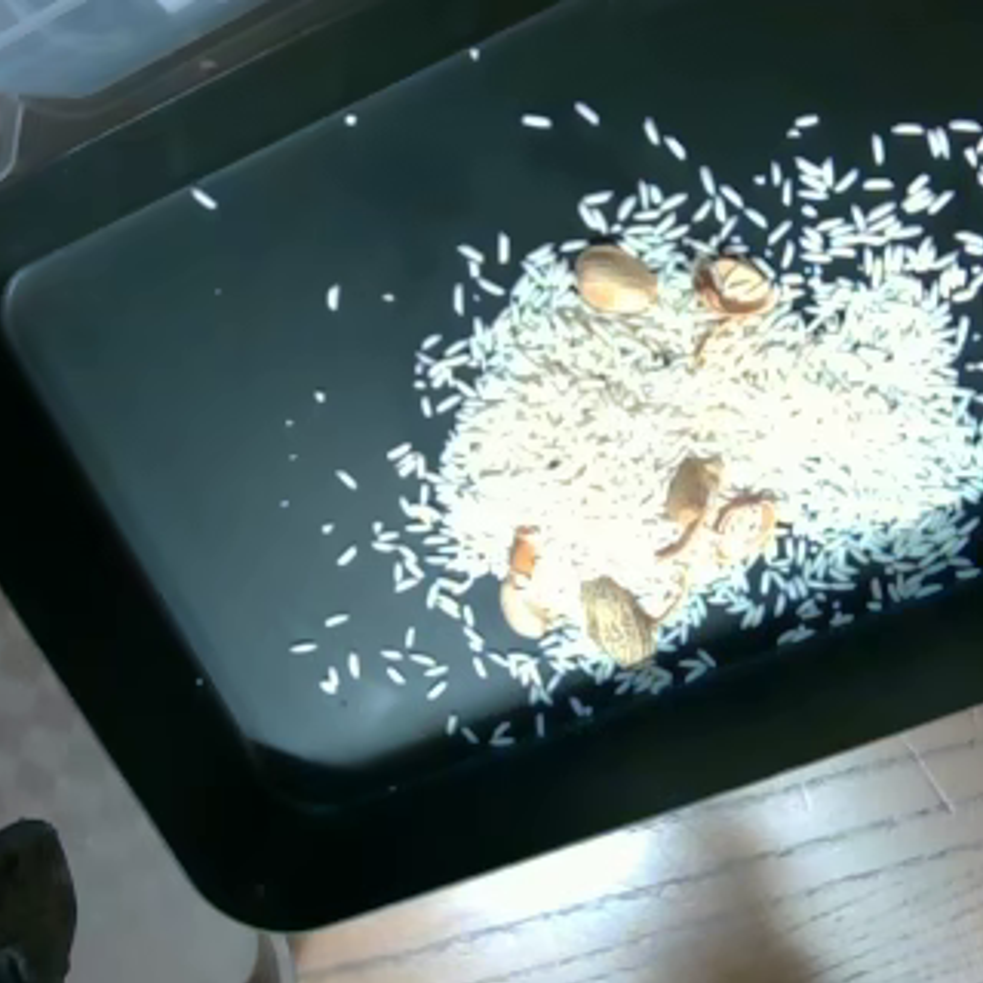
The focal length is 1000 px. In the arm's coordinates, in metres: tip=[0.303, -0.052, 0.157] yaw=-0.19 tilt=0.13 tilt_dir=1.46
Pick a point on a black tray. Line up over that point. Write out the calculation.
Black tray: at (90, 394)
Spot straight below the gripper: (560, 493)
Offset right in the image ≈ -0.118 m
Offset up in the image ≈ 0.024 m
Image right, in the arm's axes = (cos(yaw), sin(yaw)) = (cos(-0.19), sin(-0.19)) = (0.982, -0.189)
Image up, in the arm's axes = (-sin(yaw), cos(yaw)) = (0.189, 0.982)
Move = offset right · image right + offset up · image up = -0.118 · (0.982, -0.189) + 0.024 · (0.189, 0.982) = (-0.111, 0.046) m
Goal = tip + move = (0.303, -0.052) + (-0.111, 0.046) = (0.192, -0.006) m
Distance to move = √((-0.111)² + 0.046²) = 0.120 m
Already lined up (within 0.02 m)? 0.120 ≥ 0.02, so no
